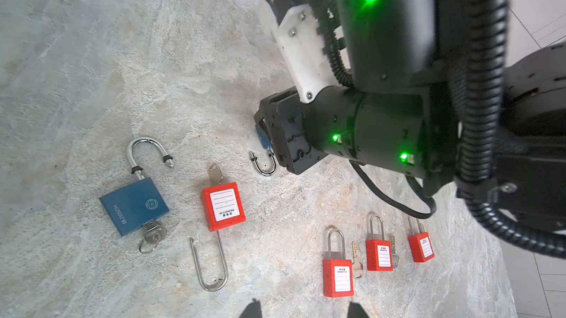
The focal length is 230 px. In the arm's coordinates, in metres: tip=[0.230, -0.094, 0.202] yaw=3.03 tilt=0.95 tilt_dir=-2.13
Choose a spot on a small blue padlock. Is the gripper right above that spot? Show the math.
Small blue padlock: at (134, 205)
Spot straight below the gripper: (203, 290)
Gap right in the image ≈ -0.077 m
Gap up in the image ≈ 0.073 m
Image right, in the arm's axes = (cos(yaw), sin(yaw)) = (cos(3.03), sin(3.03)) = (-0.994, 0.111)
Image up, in the arm's axes = (-sin(yaw), cos(yaw)) = (-0.111, -0.994)
Move = gap right · image right + gap up · image up = -0.077 · (-0.994, 0.111) + 0.073 · (-0.111, -0.994) = (0.068, -0.081) m
New position = tip + move = (0.230, -0.094) + (0.068, -0.081) = (0.298, -0.175) m
Length of the move = √(0.068² + (-0.081)²) = 0.106 m
Lined up (within 0.02 m)? 0.106 ≥ 0.02, so no
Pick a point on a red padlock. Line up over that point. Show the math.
Red padlock: at (337, 276)
Spot straight below the gripper: (203, 290)
Gap right in the image ≈ 0.166 m
Gap up in the image ≈ 0.012 m
Image right, in the arm's axes = (cos(yaw), sin(yaw)) = (cos(3.03), sin(3.03)) = (-0.994, 0.111)
Image up, in the arm's axes = (-sin(yaw), cos(yaw)) = (-0.111, -0.994)
Move = gap right · image right + gap up · image up = 0.166 · (-0.994, 0.111) + 0.012 · (-0.111, -0.994) = (-0.166, 0.006) m
New position = tip + move = (0.230, -0.094) + (-0.166, 0.006) = (0.064, -0.088) m
Length of the move = √((-0.166)² + 0.006²) = 0.166 m
Lined up before the move (within 0.02 m)? 0.166 ≥ 0.02, so no
